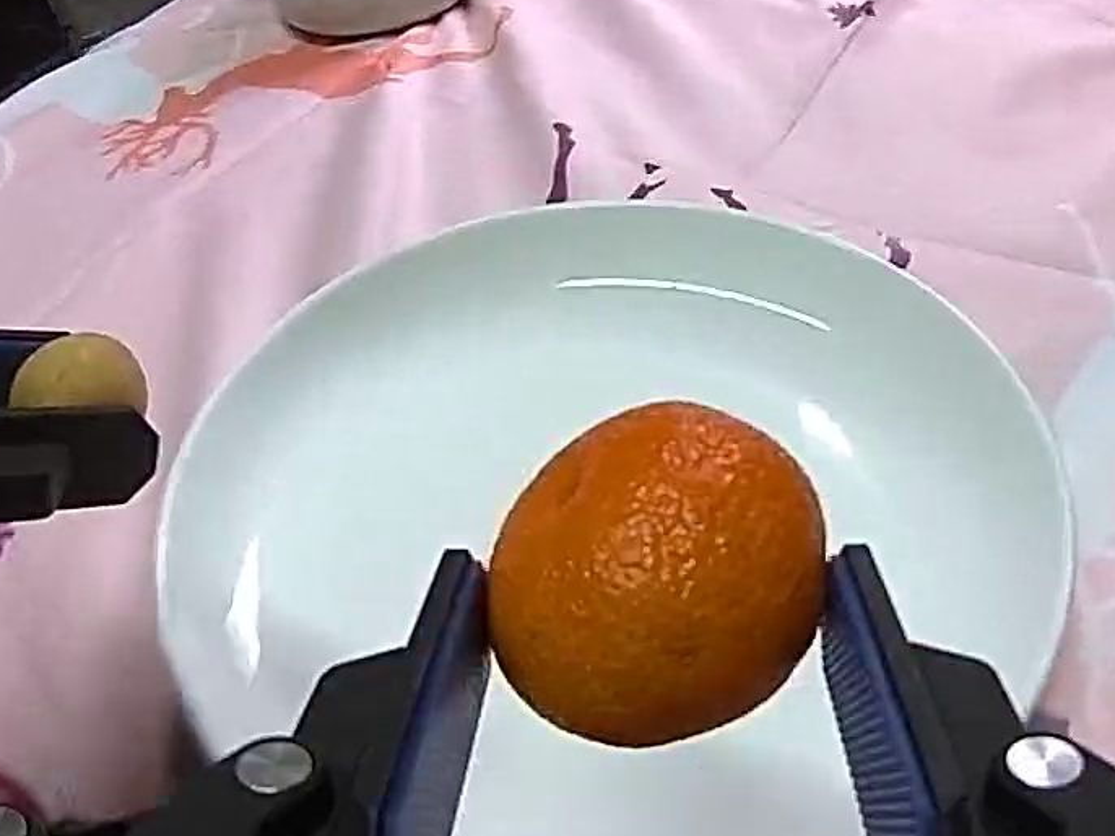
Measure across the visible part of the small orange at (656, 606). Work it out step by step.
Physical span ≈ 4.3 cm
Edges: (656, 402), (656, 744)
Apparent span = 744 - 402 = 342 px
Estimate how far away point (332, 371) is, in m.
0.324
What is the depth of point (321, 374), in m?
0.321
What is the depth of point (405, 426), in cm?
31.9
